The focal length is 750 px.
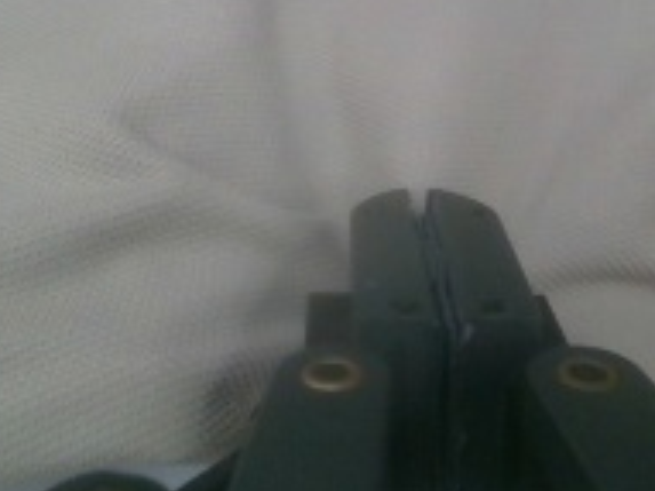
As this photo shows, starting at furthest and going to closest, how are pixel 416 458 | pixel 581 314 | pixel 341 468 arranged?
pixel 581 314 > pixel 416 458 > pixel 341 468

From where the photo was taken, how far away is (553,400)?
0.067 meters

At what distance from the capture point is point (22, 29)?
0.120m

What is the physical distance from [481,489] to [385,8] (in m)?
0.087

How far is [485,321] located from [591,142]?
0.201 feet

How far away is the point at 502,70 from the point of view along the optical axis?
130mm

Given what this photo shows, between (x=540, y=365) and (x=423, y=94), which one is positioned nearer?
(x=540, y=365)

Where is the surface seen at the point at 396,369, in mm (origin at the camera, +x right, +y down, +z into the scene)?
(7, 13, 78)

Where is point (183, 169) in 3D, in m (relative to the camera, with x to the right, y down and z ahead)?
(-0.021, -0.011, 0.107)

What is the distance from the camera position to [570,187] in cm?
11.9

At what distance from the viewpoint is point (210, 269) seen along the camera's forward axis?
10.2cm

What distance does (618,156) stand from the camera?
0.123 meters

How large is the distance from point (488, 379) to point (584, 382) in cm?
1.1

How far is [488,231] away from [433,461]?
0.030 metres

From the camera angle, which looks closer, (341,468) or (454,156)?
(341,468)

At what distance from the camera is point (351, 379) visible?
0.070 meters

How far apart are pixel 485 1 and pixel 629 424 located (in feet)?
0.312

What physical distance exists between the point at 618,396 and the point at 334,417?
0.085 feet

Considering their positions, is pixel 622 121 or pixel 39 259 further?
pixel 622 121

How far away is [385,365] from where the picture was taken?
0.071m

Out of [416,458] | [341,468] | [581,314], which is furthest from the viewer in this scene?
[581,314]

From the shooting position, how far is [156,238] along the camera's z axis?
10.2 cm

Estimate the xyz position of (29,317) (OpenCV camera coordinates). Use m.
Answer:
(-0.038, 0.009, 0.095)
